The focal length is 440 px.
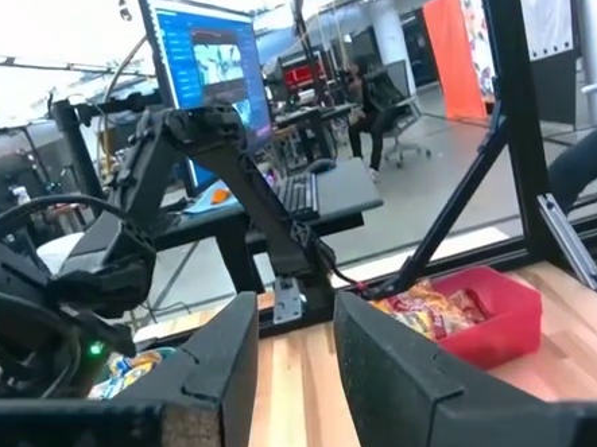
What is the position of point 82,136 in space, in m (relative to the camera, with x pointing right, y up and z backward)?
(-0.583, 0.235, -1.131)

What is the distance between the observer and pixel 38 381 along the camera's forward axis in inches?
11.68

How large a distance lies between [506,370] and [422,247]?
0.789 ft

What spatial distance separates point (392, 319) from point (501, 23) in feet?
2.16

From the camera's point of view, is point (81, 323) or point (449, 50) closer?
point (81, 323)

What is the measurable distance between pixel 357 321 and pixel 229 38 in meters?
1.31

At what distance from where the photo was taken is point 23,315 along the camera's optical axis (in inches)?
11.20

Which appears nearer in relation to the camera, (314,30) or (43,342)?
(43,342)

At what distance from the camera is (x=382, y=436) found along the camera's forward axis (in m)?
0.08

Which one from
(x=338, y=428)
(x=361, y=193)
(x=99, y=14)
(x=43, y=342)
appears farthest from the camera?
(x=99, y=14)

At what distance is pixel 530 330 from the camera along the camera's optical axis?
52.0 cm

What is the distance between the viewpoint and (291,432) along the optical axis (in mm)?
513

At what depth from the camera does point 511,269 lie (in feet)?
2.36

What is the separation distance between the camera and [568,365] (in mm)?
498

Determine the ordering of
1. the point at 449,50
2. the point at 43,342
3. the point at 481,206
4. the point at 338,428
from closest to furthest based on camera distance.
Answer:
the point at 43,342, the point at 338,428, the point at 481,206, the point at 449,50

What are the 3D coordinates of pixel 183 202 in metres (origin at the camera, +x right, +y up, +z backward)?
(-0.339, 0.061, -1.261)

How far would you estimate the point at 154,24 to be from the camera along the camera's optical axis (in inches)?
34.03

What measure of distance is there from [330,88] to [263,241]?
147.94 inches

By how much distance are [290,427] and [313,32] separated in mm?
4722

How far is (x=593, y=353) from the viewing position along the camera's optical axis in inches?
19.78

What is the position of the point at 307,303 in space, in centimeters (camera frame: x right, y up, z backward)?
(1.4, -13.7, -75.0)

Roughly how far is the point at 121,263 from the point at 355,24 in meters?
5.02

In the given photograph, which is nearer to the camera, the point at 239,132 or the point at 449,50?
the point at 239,132
